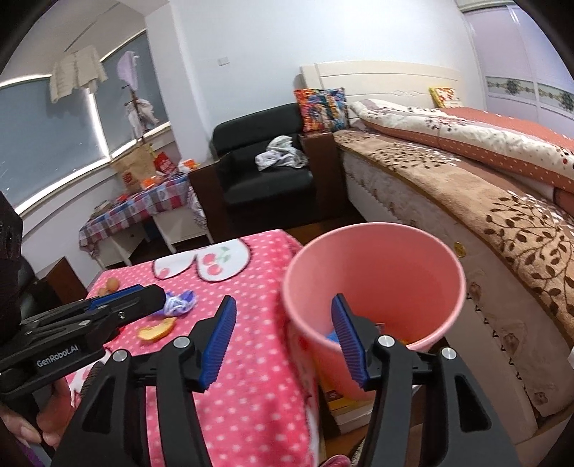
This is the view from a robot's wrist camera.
The straight-line distance between the checked-cloth side table at (143,209) and the point at (221,138) is 32.2 inches.
Out of the checked-cloth side table at (143,209) and the point at (227,291), closest to the camera is the point at (227,291).
In this image, the depth of the point at (219,360) is roughly 3.2 inches.
In this image, the depth of the point at (352,256) is roughly 13.4 inches.
The point at (235,222) has a depth from the camera of 54.1 inches.
